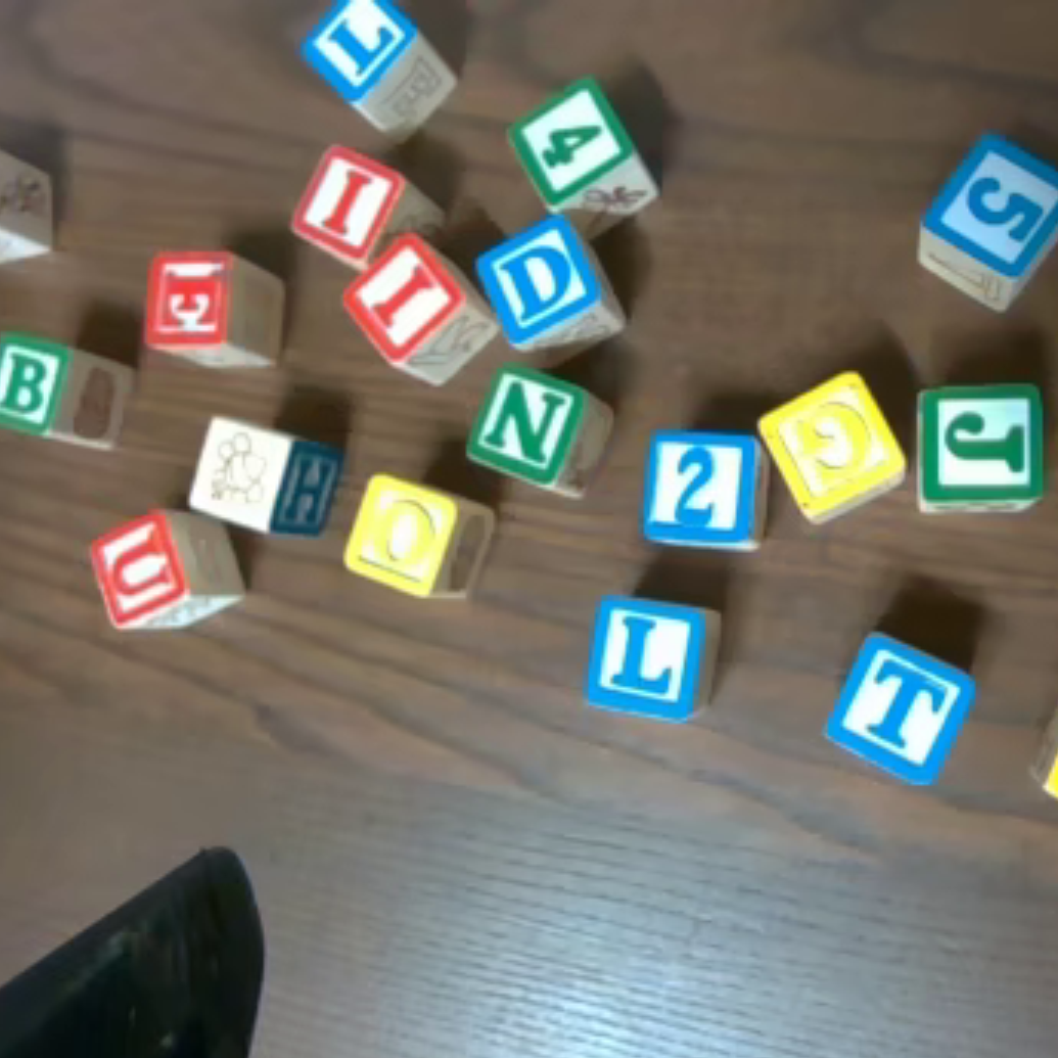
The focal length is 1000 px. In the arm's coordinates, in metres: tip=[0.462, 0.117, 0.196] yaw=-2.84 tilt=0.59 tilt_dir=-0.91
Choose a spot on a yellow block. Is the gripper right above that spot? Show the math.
Yellow block: pixel (829, 440)
Where the gripper would land: (812, 745)
Offset right in the picture ≈ 0.008 m
Offset up in the picture ≈ 0.083 m
Picture right, in the arm's axes = (cos(yaw), sin(yaw)) = (cos(-2.84), sin(-2.84)) = (-0.955, -0.297)
Picture up, in the arm's axes = (-sin(yaw), cos(yaw)) = (0.297, -0.955)
Move = offset right * picture right + offset up * picture up = 0.008 * (-0.955, -0.297) + 0.083 * (0.297, -0.955) = (0.017, -0.082) m
Target = tip + move = (0.462, 0.117) + (0.017, -0.082) = (0.479, 0.035) m
Length of the move = sqrt(0.017^2 + (-0.082)^2) = 0.084 m
Lined up (within 0.02 m)? 0.084 >= 0.02, so no
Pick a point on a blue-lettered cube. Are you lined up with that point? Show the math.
Blue-lettered cube: pixel (912, 694)
Where the gripper would land: (812, 745)
Offset right in the picture ≈ 0.028 m
Offset up in the picture ≈ 0.016 m
Picture right, in the arm's axes = (cos(yaw), sin(yaw)) = (cos(-2.84), sin(-2.84)) = (-0.955, -0.297)
Picture up, in the arm's axes = (-sin(yaw), cos(yaw)) = (0.297, -0.955)
Move = offset right * picture right + offset up * picture up = 0.028 * (-0.955, -0.297) + 0.016 * (0.297, -0.955) = (-0.022, -0.024) m
Target = tip + move = (0.462, 0.117) + (-0.022, -0.024) = (0.440, 0.093) m
Length of the move = sqrt((-0.022)^2 + (-0.024)^2) = 0.033 m
Lined up (within 0.02 m)? 0.033 >= 0.02, so no
